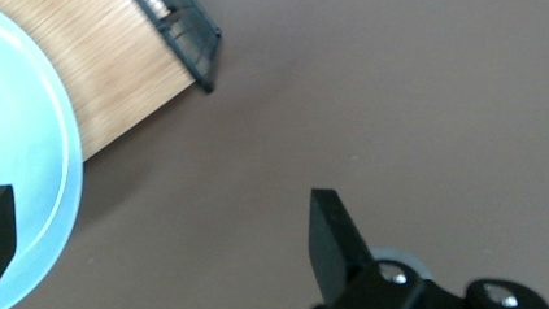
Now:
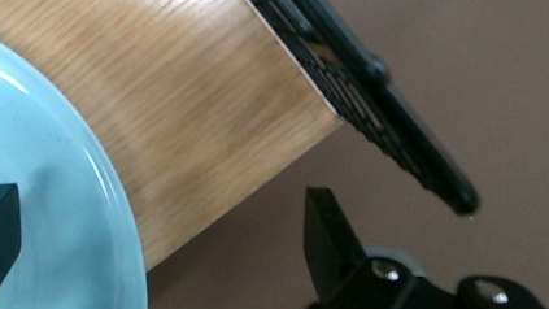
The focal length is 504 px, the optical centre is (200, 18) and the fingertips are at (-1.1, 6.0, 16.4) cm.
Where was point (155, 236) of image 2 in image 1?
[92, 136]
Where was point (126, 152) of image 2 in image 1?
[76, 82]
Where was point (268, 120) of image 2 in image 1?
[163, 65]
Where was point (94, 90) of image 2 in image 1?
[55, 42]
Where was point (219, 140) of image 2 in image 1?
[134, 76]
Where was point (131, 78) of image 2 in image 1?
[79, 35]
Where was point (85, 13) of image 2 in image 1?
out of view
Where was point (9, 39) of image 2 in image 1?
[2, 7]
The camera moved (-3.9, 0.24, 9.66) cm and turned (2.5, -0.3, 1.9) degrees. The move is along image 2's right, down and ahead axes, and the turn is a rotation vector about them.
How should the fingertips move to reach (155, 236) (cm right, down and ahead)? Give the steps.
Match in image 1: (92, 136)
Lens distortion: small
Without the rotation = (92, 136) rotated by (-2.5, 0.3, -1.9) degrees = (98, 163)
Parallax in y = 163 - 236 = -73 px
Pixels from centre = 163 - 18 = 145 px
Depth = (focal length × move down - pixels from centre × move ahead) / parallax = (504 × 0.24 - 145 × 9.66) / (-73) = (120.96 - 1400.7) / (-73) = -1279.74 / (-73) = 17.5 cm
Right of the camera = (x - centre x) × depth / focal length = (155 - 200) × 17.5 / 504 = -1.6 cm
Down from the camera = (y - centre y) × depth / focal length = (236 - 18) × 17.5 / 504 = 7.6 cm
Offset = (right, down, depth) - fingertips = (-1.6, 7.6, 17.5) - (-1.1, 6.0, 16.4) = (-0.5, 1.6, 1.1) cm
Between the fingers? maybe
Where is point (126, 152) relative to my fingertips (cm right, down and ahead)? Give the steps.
Match in image 1: (76, 82)
Lens distortion: small
Without the rotation = (76, 82) rotated by (-2.5, 0.3, -1.9) degrees = (81, 108)
Parallax in x = 81 - 126 = -45 px
Pixels from centre = 81 - 200 = -119 px
Depth = (focal length × move right - pixels from centre × move ahead) / parallax = (504 × (-3.9) - (-119) × 9.66) / (-45) = (-1965.6 - (-1149.54)) / (-45) = -816.06 / (-45) = 18.1 cm
Right of the camera = (x - centre x) × depth / focal length = (126 - 200) × 18.1 / 504 = -2.7 cm
Down from the camera = (y - centre y) × depth / focal length = (152 - 18) × 18.1 / 504 = 4.8 cm
Offset = (right, down, depth) - fingertips = (-2.7, 4.8, 18.1) - (-1.1, 6.0, 16.4) = (-1.6, -1.2, 1.7) cm
Between the fingers? no
